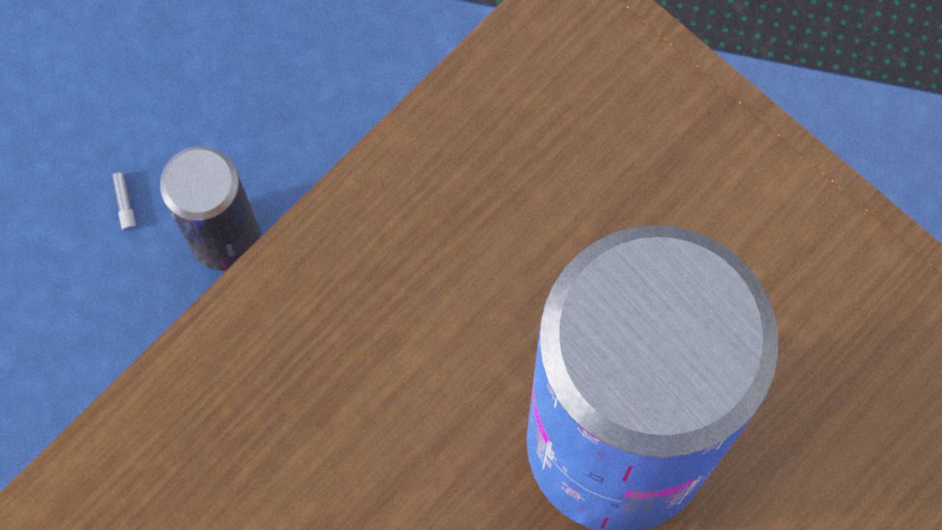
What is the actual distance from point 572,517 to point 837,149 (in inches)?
35.33

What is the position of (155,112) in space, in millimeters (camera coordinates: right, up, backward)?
(-242, 116, -1365)

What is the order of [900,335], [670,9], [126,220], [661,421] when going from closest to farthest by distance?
[661,421]
[900,335]
[126,220]
[670,9]

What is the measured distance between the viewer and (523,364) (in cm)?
52.9

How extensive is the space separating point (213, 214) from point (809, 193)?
717 millimetres

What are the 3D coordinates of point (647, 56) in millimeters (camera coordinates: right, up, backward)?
(55, 65, -556)

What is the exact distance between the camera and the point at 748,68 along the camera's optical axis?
1372mm

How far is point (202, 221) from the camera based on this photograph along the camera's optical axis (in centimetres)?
120.8

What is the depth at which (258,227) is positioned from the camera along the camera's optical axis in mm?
1326

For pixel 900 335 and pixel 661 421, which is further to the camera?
pixel 900 335

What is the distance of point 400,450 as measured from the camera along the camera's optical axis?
522mm

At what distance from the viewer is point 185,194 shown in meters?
1.205

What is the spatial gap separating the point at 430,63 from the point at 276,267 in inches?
33.56

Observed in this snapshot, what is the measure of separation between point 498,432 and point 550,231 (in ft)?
0.209

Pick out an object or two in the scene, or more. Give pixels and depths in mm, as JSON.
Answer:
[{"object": "can", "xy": [645, 375], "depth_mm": 390}]

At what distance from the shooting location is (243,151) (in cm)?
135.6

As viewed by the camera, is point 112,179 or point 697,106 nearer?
point 697,106

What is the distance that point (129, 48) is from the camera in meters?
1.380
